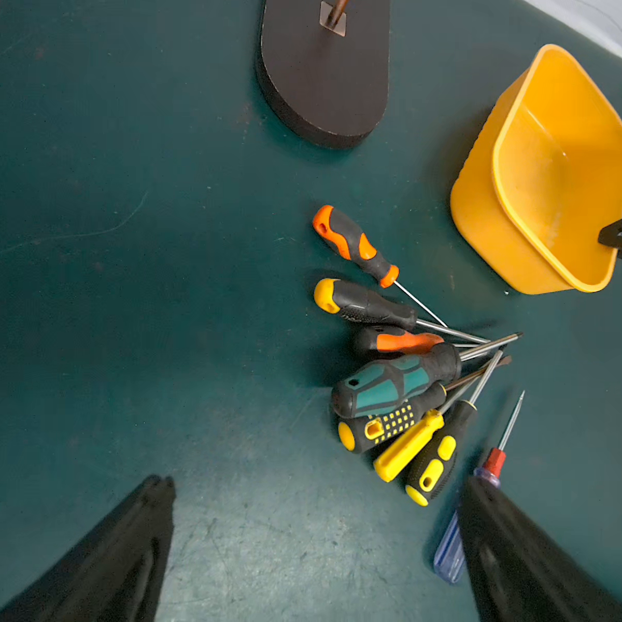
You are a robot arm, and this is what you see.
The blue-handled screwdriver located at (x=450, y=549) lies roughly 23.4 cm from the fingertips.
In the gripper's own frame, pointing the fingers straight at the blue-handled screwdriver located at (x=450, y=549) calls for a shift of 10.1 cm to the right and 18.9 cm down.
